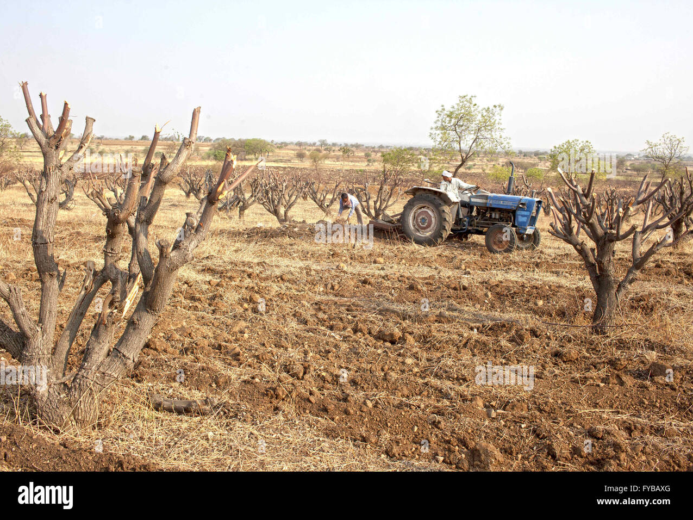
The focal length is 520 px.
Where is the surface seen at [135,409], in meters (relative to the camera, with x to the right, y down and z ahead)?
(-1.53, 1.09, 3.78)

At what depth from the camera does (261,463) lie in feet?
10.7

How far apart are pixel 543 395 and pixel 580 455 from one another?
0.82 metres

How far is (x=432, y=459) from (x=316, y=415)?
94 cm

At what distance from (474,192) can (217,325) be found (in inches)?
280

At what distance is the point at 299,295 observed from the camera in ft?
22.6

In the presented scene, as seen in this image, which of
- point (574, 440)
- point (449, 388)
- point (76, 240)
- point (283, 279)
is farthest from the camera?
point (76, 240)

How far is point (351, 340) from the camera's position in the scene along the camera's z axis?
5.32 meters

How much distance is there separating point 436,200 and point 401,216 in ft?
3.02

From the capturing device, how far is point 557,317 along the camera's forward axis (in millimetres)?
6082

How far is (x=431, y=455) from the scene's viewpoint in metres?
3.43

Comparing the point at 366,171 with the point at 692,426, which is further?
the point at 366,171

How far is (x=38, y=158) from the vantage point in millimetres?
46060

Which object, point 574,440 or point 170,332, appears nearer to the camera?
point 574,440

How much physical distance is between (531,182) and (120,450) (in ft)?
93.1

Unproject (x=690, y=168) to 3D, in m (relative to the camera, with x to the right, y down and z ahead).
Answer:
(38.45, -10.25, 58.43)

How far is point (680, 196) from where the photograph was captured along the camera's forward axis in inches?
331

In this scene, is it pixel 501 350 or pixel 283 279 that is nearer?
pixel 501 350

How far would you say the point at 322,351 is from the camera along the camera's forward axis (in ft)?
16.5

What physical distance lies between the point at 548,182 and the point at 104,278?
2893cm

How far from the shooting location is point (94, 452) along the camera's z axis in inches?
127

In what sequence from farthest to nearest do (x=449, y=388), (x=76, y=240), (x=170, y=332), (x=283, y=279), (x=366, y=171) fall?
(x=366, y=171) → (x=76, y=240) → (x=283, y=279) → (x=170, y=332) → (x=449, y=388)

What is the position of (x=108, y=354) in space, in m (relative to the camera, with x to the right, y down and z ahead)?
(-1.71, 0.68, 3.74)
